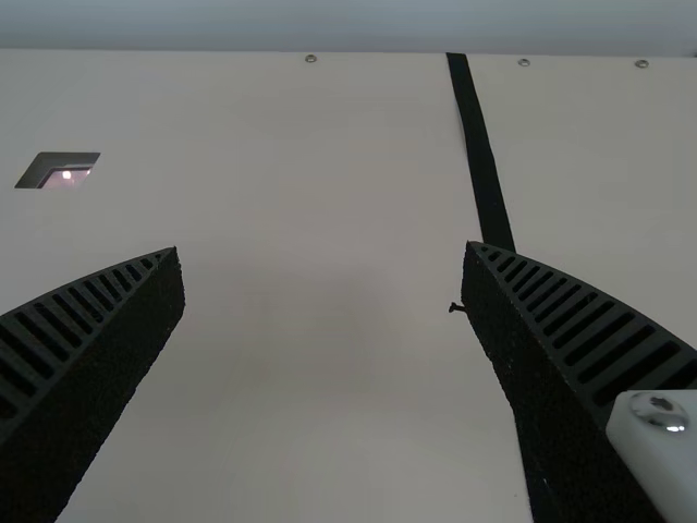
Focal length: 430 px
Estimate the camera's range to point <104, 303>.
Options: 3.6 in | 2.2 in

3.6 in

Estimate the camera's range to the black strip at <478, 143>.
Options: 8.3 in | 16.4 in | 63.9 in | 32.4 in

16.4 in

Estimate the camera's range to point <82, 491>.
Options: 9.4 in | 15.6 in

9.4 in

Estimate the camera's range to point <306, 55>.
Options: 10.7 in | 5.5 in | 20.8 in

20.8 in

Estimate the camera's range to point <83, 117>.
Options: 32.5 in | 9.9 in | 17.9 in

17.9 in

Estimate the camera's range to point <244, 262>.
Options: 30.8 in | 8.6 in | 20.2 in | 13.2 in

13.2 in

